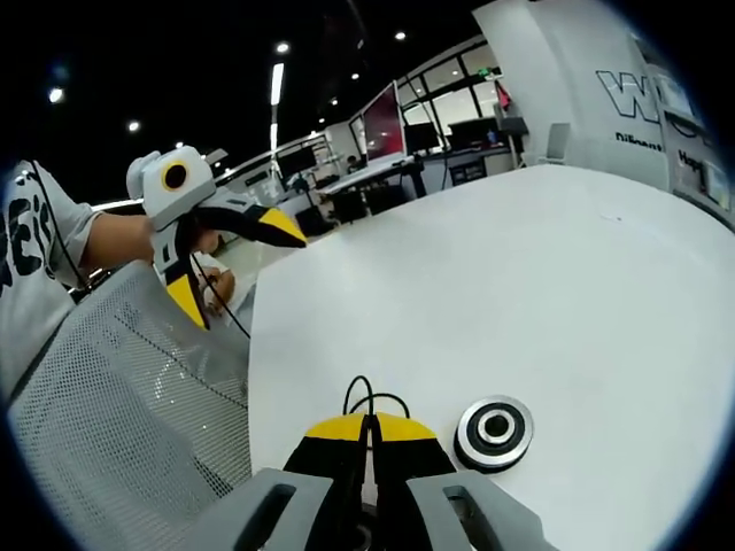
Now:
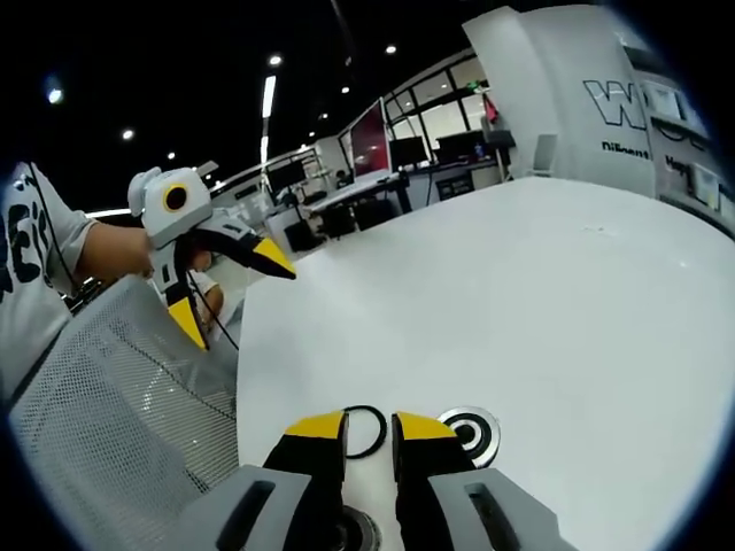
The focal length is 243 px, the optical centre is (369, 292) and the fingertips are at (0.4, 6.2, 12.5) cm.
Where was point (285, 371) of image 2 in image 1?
[299, 359]
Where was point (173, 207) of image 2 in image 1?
[173, 185]
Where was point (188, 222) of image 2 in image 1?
[190, 200]
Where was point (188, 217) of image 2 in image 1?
[190, 195]
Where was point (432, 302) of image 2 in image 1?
[452, 287]
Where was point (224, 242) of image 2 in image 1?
[228, 218]
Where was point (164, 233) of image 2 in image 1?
[165, 214]
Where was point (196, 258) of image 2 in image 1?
[202, 239]
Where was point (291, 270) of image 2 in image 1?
[300, 238]
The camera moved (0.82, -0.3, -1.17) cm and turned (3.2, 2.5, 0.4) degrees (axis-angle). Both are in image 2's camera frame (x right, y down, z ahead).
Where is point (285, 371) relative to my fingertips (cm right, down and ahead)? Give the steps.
Match in image 1: (299, 359)
Lens distortion: small
Corrected for the turn = (299, 359) rotated by (-3.2, -2.5, -0.4) degrees = (287, 375)
Parallax in y = 375 - 371 = 4 px, too small to triangulate
Estimated depth ≈ 22.7 cm
Right of the camera ≈ -8.5 cm
Down from the camera ≈ 8.0 cm
From the fingertips = (right, down, depth) - fingertips = (-8.5, 8.0, 22.7) - (0.4, 6.2, 12.5) = (-8.9, 1.8, 10.2) cm
Between the fingers? no
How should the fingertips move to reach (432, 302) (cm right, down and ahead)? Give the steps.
Match in image 1: (452, 287)
Lens distortion: small
Corrected for the turn = (452, 287) rotated by (-3.2, -2.5, -0.4) degrees = (440, 300)
Parallax in x = 440 - 432 = 8 px, too small to triangulate
Estimated depth ≈ 25.5 cm
Right of the camera ≈ 6.8 cm
Down from the camera ≈ 1.1 cm
From the fingertips = (right, down, depth) - fingertips = (6.8, 1.1, 25.5) - (0.4, 6.2, 12.5) = (6.4, -5.1, 13.0) cm
Between the fingers? no
